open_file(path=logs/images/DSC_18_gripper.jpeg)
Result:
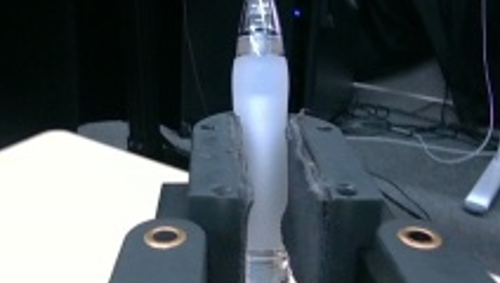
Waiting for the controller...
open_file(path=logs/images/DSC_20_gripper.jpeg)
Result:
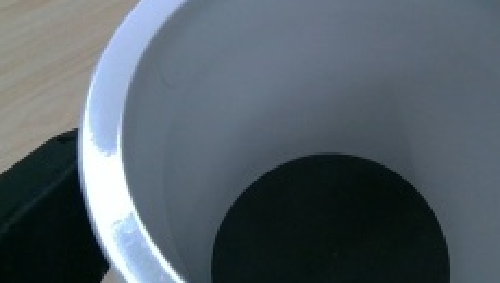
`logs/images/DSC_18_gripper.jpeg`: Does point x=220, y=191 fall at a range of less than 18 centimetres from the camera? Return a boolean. true
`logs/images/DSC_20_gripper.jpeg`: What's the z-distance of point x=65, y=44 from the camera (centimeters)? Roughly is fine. 21 centimetres
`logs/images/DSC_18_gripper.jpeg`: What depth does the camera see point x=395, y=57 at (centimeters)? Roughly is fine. 235 centimetres
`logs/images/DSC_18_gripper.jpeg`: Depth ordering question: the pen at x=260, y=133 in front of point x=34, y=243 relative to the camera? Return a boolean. true
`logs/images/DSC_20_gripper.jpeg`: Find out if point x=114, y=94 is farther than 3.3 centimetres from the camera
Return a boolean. true
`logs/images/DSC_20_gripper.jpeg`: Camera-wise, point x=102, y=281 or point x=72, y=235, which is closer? point x=72, y=235
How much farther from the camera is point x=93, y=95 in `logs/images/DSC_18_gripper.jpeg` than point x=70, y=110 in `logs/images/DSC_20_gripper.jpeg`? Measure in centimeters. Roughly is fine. 140 centimetres
